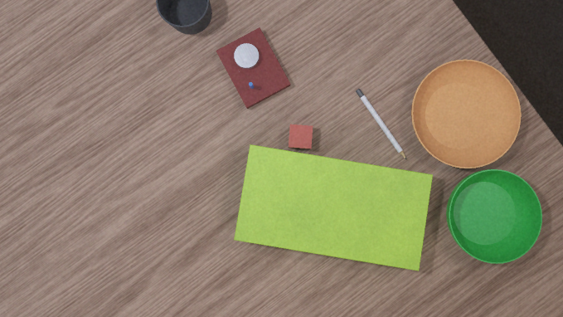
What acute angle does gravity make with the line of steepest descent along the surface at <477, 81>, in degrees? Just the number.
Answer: 50
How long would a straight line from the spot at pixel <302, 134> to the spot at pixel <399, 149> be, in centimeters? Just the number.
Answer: 14
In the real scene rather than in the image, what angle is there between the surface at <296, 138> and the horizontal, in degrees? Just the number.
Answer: 0
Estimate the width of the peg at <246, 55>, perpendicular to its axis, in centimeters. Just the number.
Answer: 3
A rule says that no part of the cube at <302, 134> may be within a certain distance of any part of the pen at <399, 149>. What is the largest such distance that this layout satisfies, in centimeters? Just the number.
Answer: 8
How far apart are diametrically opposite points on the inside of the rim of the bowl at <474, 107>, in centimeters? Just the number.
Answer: 15
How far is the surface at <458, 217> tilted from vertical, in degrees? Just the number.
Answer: 89
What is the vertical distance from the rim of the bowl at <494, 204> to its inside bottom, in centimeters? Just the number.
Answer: 4
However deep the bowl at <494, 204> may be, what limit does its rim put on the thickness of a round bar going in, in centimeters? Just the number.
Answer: 12
